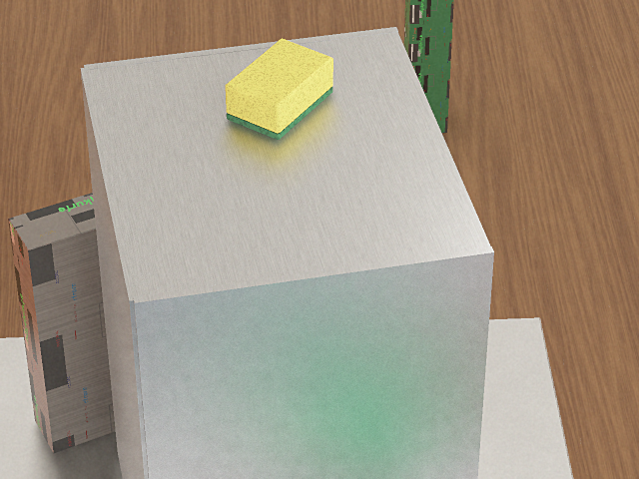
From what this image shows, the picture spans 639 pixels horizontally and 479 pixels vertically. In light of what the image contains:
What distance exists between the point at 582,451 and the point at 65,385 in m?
1.420

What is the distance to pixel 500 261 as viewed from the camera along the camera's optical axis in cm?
361.6

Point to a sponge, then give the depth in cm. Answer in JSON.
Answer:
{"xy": [280, 89], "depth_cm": 167.5}

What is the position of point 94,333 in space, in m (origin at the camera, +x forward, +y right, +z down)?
(2.003, -0.228, 0.095)

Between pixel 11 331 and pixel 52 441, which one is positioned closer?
pixel 52 441

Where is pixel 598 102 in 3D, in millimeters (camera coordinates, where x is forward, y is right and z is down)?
(3994, 563, -277)

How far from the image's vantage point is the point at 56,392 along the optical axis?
6.647 ft

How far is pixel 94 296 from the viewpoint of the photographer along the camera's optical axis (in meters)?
1.973

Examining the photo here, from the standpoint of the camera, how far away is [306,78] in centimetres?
168.7

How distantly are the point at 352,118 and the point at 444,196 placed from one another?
13.0 centimetres

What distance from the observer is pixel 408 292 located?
1.577m

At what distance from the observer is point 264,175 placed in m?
1.645

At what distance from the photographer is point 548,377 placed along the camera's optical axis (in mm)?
2164

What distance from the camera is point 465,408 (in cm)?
167.6

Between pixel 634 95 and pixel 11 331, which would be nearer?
pixel 11 331

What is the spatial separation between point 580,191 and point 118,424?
6.387 feet

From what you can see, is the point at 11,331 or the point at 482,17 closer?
the point at 11,331

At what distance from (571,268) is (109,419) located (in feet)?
5.465
